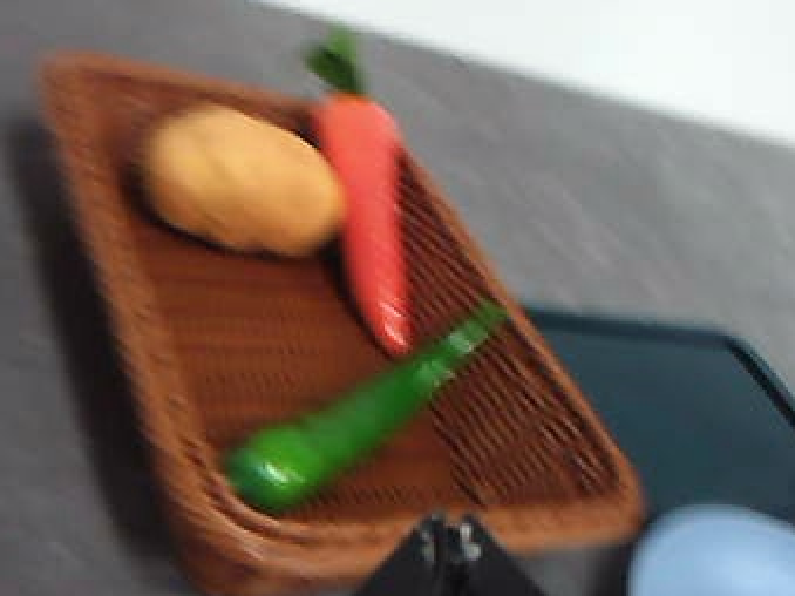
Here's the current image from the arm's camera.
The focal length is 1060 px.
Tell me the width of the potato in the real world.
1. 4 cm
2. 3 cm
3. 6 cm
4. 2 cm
3. 6 cm
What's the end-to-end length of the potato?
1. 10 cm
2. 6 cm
1. 10 cm
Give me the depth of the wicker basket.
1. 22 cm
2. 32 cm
2. 32 cm
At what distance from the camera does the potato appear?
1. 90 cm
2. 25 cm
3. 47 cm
3. 47 cm
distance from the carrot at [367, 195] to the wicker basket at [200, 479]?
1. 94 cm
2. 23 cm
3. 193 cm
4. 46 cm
2. 23 cm
